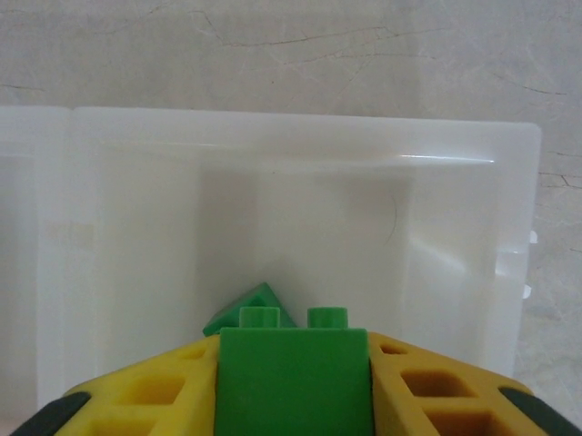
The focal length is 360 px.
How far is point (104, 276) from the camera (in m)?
0.100
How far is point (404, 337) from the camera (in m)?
0.169
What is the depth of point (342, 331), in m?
0.075
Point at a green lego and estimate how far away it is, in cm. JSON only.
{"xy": [289, 381], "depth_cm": 7.3}
